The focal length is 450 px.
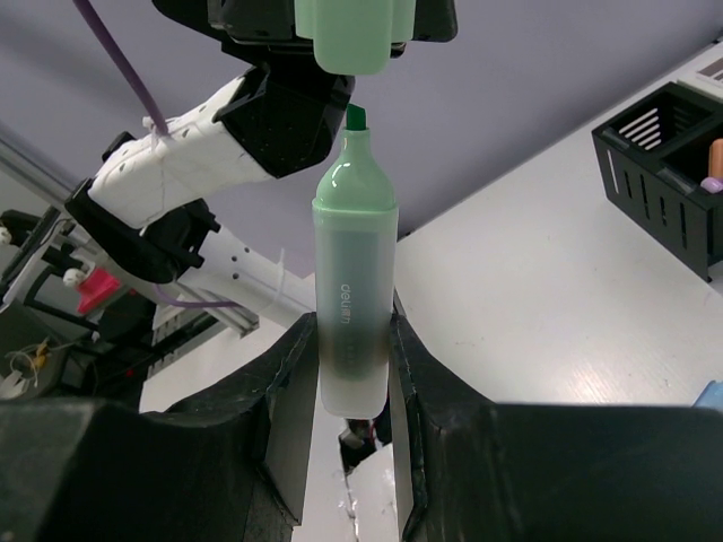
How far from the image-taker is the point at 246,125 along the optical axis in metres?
0.28

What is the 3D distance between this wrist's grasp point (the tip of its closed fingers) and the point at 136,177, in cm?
28.5

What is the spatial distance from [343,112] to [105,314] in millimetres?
1700

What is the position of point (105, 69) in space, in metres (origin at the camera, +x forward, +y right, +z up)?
(0.569, -0.345, 0.258)

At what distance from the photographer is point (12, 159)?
0.60m

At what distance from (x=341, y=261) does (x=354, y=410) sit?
0.179 feet

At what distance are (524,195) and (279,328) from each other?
1.640 feet

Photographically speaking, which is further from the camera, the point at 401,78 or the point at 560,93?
the point at 560,93

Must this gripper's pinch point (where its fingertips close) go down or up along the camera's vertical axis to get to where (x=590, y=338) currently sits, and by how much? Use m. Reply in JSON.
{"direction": "down", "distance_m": 0.067}

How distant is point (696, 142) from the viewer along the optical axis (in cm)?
47.6

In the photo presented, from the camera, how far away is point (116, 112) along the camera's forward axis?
23.75 inches

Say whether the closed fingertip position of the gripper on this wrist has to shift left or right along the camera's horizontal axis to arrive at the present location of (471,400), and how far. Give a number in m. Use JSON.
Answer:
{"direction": "right", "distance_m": 0.024}

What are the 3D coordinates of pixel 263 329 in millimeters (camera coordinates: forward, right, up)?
(867, -210, -120)

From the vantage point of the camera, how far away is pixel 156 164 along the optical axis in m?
0.34

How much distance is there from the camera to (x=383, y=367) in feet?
0.47

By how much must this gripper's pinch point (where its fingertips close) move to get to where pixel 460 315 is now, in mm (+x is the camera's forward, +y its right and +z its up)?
(506, 137, -52)

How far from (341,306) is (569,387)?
18.57 inches

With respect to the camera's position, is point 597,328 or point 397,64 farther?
point 397,64

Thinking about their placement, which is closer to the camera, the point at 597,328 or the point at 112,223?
the point at 112,223

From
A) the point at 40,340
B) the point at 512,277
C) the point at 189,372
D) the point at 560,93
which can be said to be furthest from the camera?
the point at 40,340

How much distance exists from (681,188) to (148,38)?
65.5 centimetres

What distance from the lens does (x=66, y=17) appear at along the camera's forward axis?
1.726 ft

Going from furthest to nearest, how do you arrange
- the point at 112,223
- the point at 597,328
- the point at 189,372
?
1. the point at 189,372
2. the point at 597,328
3. the point at 112,223

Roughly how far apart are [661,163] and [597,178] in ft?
0.66

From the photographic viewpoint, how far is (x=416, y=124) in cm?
73.4

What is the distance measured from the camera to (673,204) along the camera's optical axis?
0.47 m

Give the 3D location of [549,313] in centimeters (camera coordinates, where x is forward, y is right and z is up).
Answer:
(58.2, 23.5, -6.0)
